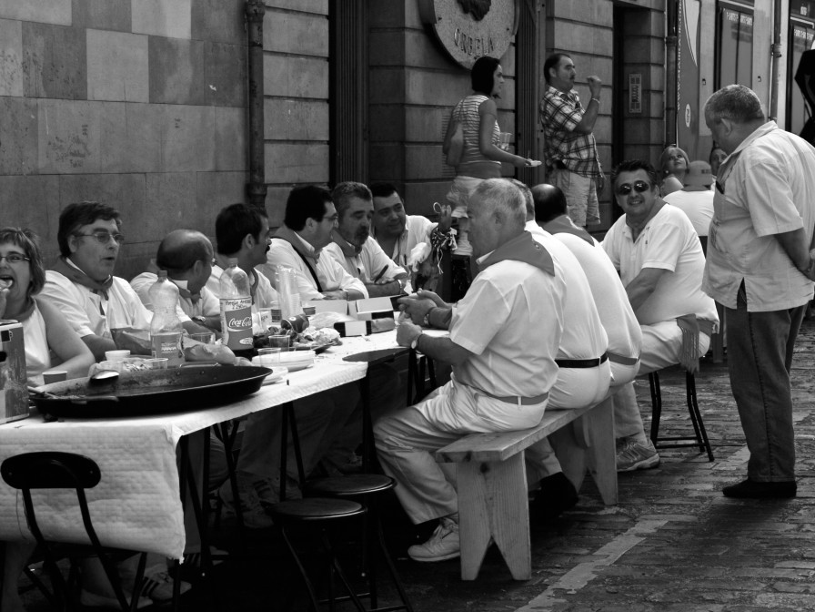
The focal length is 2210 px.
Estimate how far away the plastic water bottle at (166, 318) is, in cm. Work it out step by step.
Edge pixels: (165, 273), (169, 365)
Actual size across the view ~ 36.6 cm
Size in the image = sqrt((169 - 165)**2 + (365 - 273)**2) = 92 px
Depth = focal length * actual size / size in the image = 2210 * 36.6 / 92 = 879.2 cm
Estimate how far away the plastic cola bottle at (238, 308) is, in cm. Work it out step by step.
Edge pixels: (234, 264), (239, 352)
Actual size across the view ~ 35.6 cm
Size in the image = sqrt((239 - 234)**2 + (352 - 264)**2) = 88 px
Depth = focal length * actual size / size in the image = 2210 * 35.6 / 88 = 894.0 cm
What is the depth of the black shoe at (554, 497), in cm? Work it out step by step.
Edge pixels: (531, 514), (576, 491)
Actual size across the view ~ 23.8 cm
Size in the image = sqrt((576 - 531)**2 + (514 - 491)**2) = 51 px
Depth = focal length * actual size / size in the image = 2210 * 23.8 / 51 = 1031.3 cm
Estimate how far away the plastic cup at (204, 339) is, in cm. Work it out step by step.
Edge pixels: (188, 336), (215, 336)
Actual size across the view ~ 11.1 cm
Size in the image = 215 - 188 = 27 px
Depth = focal length * actual size / size in the image = 2210 * 11.1 / 27 = 908.6 cm
